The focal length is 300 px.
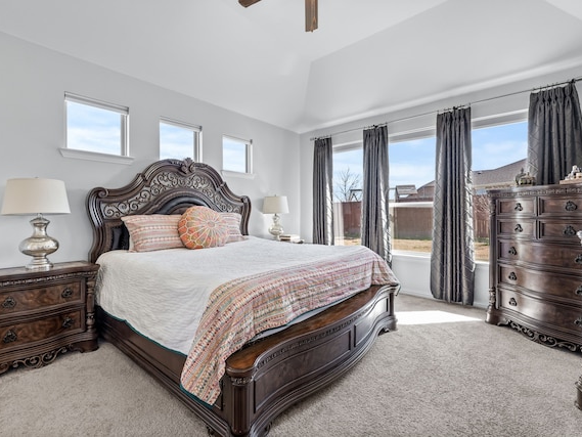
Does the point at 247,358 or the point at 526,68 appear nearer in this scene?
the point at 247,358

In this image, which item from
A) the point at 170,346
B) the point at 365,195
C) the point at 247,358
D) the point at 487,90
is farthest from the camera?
the point at 365,195

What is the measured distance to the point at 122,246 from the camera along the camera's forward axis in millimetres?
3189

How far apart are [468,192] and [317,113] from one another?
2.61 m

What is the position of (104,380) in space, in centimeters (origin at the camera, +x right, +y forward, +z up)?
(-134, 211, -116)

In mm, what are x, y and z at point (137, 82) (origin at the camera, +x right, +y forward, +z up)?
(-1792, 3434, 1586)

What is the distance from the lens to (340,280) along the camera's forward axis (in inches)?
92.6

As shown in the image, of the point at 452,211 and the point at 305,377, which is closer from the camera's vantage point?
the point at 305,377

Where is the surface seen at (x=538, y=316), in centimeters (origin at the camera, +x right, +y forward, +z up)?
(226, 278, -90)

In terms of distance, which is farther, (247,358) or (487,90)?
(487,90)

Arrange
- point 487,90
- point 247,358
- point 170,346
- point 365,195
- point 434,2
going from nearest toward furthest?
point 247,358
point 170,346
point 434,2
point 487,90
point 365,195

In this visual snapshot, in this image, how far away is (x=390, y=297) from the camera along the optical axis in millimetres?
2984

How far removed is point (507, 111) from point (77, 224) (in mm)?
4991

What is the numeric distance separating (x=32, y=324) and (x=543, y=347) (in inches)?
168

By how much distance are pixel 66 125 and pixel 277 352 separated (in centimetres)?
304

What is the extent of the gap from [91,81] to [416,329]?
4235mm

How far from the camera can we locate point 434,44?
139 inches

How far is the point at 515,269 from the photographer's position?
301 centimetres

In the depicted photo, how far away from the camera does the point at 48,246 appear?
2.45 m

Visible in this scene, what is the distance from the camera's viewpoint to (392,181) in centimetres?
470

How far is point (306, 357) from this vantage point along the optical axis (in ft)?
6.01

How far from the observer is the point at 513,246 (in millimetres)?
3021

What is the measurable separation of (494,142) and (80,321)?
4.94 metres
